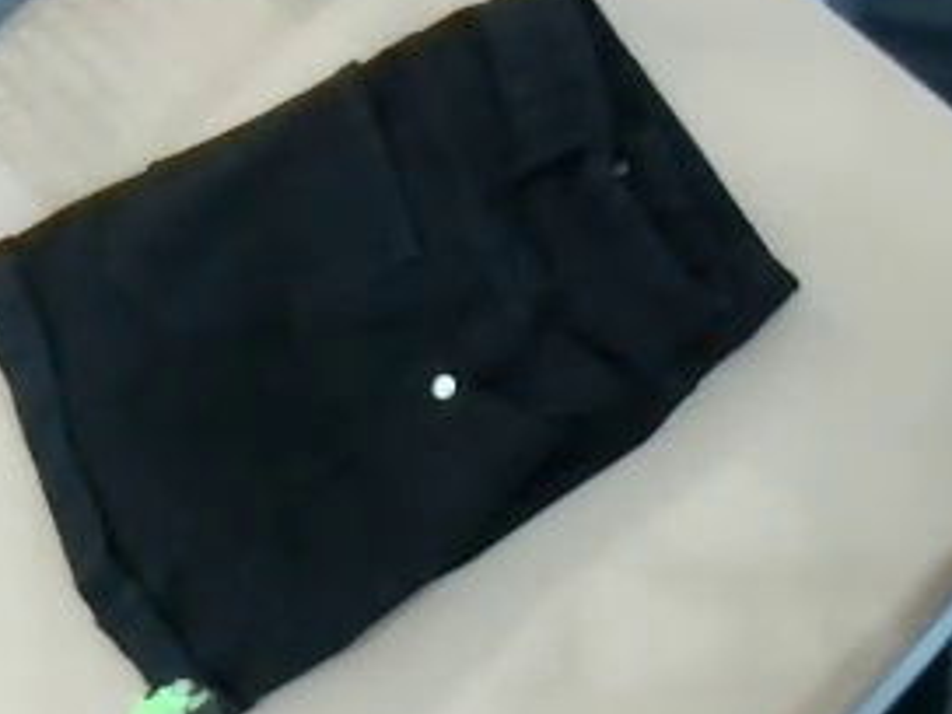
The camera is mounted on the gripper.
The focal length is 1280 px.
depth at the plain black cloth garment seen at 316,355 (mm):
525
